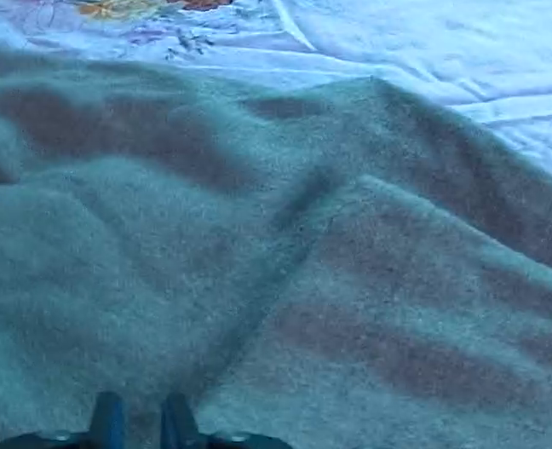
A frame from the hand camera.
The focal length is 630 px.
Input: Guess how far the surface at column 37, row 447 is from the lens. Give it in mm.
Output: 86 mm
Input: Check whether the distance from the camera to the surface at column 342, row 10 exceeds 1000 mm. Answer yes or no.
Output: No
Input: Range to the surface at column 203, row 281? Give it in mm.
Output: 239 mm
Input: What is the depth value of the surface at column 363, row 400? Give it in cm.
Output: 19.8 cm
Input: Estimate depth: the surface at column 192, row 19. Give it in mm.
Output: 450 mm
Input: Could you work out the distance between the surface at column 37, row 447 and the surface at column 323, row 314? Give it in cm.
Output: 14.0 cm
